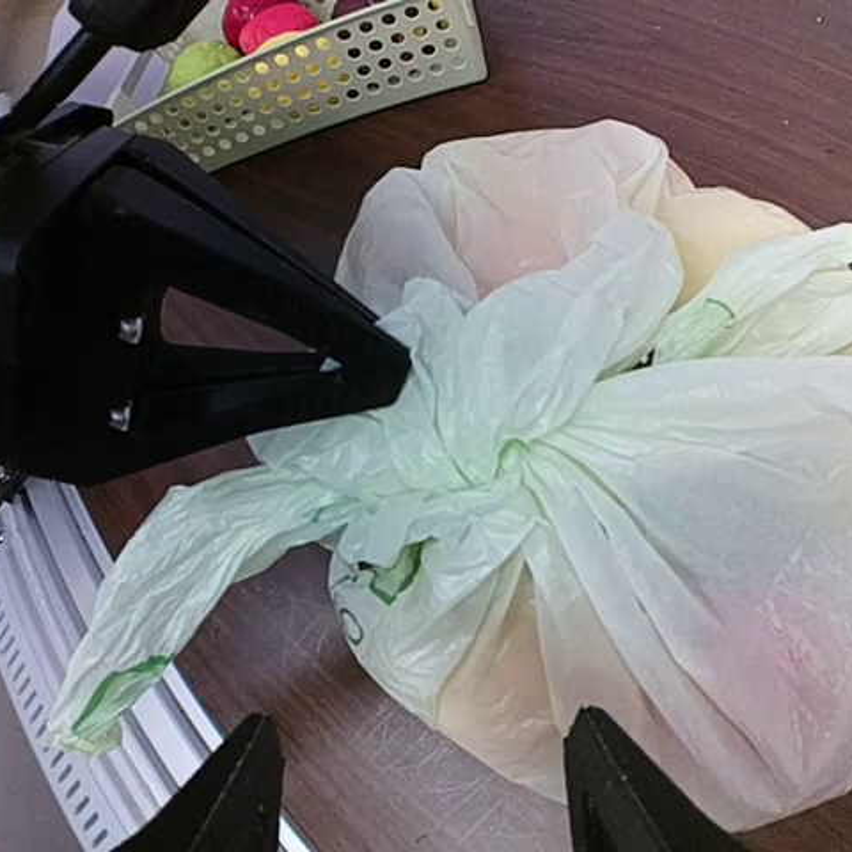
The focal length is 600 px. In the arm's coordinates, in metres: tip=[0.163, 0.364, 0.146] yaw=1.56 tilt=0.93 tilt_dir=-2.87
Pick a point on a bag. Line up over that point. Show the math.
Bag: at (659, 492)
Where the gripper would land: (508, 726)
Gap right in the image ≈ 0.045 m
Gap up in the image ≈ 0.048 m
Image right, in the arm's axes = (cos(yaw), sin(yaw)) = (cos(1.56), sin(1.56)) = (0.011, 1.000)
Image up, in the arm's axes = (-sin(yaw), cos(yaw)) = (-1.000, 0.011)
Move = gap right × image right + gap up × image up = 0.045 × (0.011, 1.000) + 0.048 × (-1.000, 0.011) = (-0.048, 0.046) m
New position = tip + move = (0.163, 0.364) + (-0.048, 0.046) = (0.115, 0.410) m
Length of the move = √((-0.048)² + 0.046²) = 0.066 m
Lined up already (within 0.02 m)? 0.066 ≥ 0.02, so no
